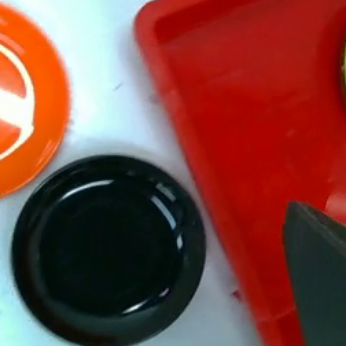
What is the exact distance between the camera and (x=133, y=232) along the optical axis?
1.394ft

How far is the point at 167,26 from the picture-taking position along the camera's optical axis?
1.237 feet

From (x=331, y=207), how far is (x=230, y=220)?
135 mm

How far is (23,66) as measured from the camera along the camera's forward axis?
400 millimetres

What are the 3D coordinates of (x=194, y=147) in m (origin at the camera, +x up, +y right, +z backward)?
(0.017, 0.014, -0.365)

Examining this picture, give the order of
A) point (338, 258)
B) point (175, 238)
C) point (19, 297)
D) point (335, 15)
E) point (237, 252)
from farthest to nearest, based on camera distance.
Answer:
point (335, 15), point (175, 238), point (19, 297), point (237, 252), point (338, 258)

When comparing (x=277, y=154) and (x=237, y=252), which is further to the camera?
(x=277, y=154)

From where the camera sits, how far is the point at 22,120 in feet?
1.328

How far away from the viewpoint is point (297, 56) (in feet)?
1.491

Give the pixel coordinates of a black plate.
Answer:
(110,250)

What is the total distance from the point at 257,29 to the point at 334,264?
36.5cm

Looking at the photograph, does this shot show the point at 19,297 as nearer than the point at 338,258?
No

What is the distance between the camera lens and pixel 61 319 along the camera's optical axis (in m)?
0.410

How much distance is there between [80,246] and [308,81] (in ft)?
0.764

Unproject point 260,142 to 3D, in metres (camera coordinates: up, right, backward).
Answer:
(0.026, 0.072, -0.451)

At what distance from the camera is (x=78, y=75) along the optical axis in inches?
16.33

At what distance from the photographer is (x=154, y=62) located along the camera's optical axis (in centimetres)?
35.2

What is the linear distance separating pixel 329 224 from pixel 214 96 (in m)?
0.326
